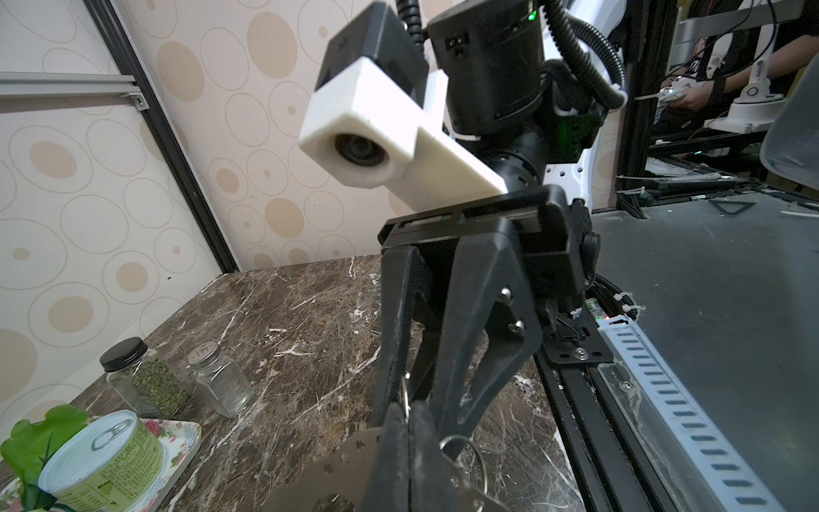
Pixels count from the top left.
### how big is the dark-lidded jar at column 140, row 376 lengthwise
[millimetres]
Somewhere around 111 millimetres.

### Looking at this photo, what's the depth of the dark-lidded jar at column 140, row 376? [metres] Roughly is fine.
That's 0.35 metres.

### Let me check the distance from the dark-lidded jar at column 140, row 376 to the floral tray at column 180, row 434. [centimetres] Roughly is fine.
Estimated: 8 centimetres.

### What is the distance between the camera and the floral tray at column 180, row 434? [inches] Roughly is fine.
14 inches from the camera.

